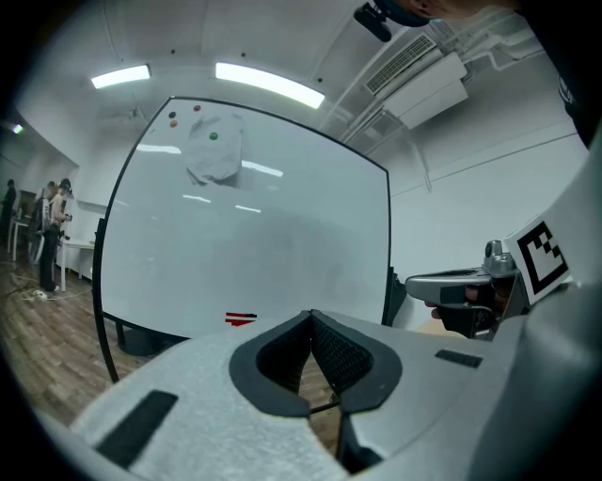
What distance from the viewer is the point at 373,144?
6.281 feet

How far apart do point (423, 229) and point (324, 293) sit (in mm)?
1455

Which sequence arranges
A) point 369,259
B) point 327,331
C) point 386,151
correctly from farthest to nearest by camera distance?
point 386,151, point 369,259, point 327,331

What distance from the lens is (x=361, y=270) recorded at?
584mm

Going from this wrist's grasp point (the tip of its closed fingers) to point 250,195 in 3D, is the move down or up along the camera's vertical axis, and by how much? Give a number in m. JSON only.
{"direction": "up", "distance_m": 0.197}

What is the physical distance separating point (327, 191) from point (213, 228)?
1.422ft

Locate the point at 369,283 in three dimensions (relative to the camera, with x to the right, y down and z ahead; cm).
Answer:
(29.0, 19.7, 59.8)

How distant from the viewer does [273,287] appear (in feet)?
1.431

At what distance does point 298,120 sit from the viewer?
71.03 inches

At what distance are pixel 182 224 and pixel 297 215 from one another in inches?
14.56

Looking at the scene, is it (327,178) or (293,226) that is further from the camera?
(327,178)

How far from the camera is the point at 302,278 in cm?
47.7

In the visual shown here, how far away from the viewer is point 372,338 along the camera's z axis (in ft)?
0.202

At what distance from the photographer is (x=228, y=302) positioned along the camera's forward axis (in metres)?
0.378

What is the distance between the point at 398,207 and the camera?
1.570 m

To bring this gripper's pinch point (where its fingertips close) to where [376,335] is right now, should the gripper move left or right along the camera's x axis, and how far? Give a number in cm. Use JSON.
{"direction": "right", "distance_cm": 3.1}

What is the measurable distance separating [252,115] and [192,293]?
0.694 meters

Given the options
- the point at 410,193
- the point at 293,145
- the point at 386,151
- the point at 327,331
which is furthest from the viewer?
the point at 386,151

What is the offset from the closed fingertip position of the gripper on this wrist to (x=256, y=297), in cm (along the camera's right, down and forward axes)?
(-16.0, 12.6, 30.3)

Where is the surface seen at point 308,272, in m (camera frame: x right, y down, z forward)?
(0.014, 0.116, 0.488)

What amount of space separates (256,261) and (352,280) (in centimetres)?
38.5

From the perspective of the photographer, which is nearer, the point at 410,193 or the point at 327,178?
the point at 327,178

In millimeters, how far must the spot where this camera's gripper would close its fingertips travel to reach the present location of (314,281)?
396

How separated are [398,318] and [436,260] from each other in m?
0.756

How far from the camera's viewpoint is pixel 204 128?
14.67 inches

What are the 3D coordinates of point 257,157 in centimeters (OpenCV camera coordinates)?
(-17.1, -29.6, 45.2)

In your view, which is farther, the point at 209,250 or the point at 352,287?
the point at 352,287
